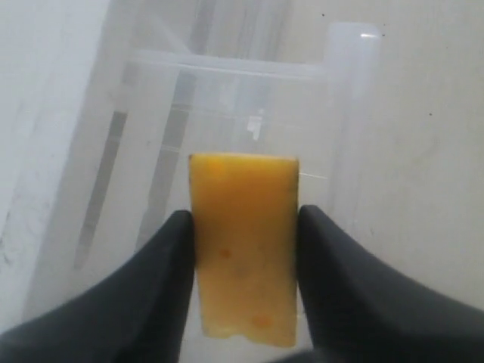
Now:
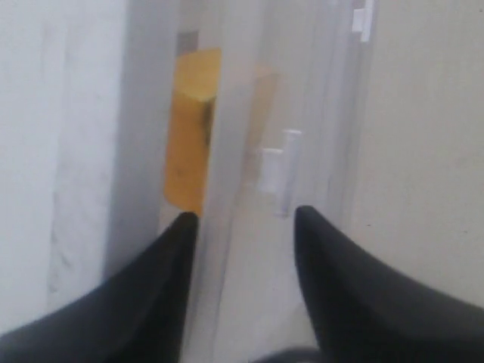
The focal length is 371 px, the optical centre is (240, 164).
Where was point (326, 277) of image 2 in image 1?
on the gripper
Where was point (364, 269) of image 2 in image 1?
on the gripper
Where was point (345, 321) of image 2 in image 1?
on the gripper
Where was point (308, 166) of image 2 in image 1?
hidden
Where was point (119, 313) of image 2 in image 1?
on the gripper
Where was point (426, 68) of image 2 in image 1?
hidden
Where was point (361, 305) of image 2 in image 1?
on the gripper
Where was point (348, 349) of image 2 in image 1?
on the gripper
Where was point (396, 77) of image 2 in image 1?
hidden
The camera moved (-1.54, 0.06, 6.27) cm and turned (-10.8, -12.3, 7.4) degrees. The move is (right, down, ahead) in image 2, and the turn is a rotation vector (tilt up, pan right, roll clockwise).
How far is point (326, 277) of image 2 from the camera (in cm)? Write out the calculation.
Match in image 1: it moves with the camera, so can't triangulate
Estimated depth ≈ 8.0 cm
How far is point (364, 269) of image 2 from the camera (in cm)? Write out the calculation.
Match in image 1: it moves with the camera, so can't triangulate
Estimated depth ≈ 8.4 cm
